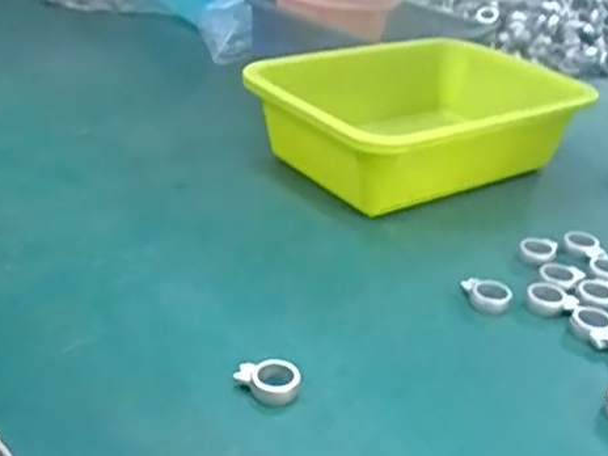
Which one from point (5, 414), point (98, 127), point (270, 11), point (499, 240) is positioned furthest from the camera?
point (270, 11)

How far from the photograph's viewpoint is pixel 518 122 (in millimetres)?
595

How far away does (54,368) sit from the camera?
0.422 metres

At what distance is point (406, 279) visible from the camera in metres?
0.520

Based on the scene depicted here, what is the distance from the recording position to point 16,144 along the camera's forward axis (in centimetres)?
66.3

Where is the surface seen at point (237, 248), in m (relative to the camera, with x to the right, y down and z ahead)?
(-0.047, 0.014, 0.549)

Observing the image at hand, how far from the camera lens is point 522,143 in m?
0.623

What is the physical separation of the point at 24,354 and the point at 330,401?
17.1cm

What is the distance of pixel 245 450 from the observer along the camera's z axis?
14.72 inches

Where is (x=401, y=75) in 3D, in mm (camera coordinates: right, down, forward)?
(93, -145, 736)

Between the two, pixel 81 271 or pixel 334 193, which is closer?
pixel 81 271

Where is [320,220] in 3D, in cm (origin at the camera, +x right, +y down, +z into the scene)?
(1.2, -0.5, 59.0)

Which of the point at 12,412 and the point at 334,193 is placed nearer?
the point at 12,412

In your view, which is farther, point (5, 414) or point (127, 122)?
point (127, 122)

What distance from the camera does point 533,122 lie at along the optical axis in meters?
0.609

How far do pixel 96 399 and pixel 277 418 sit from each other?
94 millimetres

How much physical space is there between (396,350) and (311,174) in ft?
0.696

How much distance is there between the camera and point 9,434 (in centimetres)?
37.7

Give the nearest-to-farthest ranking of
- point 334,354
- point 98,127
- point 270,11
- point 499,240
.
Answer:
point 334,354 < point 499,240 < point 98,127 < point 270,11

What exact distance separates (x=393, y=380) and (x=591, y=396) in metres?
0.110

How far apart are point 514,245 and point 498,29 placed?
0.481 metres

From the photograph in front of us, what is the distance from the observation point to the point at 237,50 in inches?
37.65

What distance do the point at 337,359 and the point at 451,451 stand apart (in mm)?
84
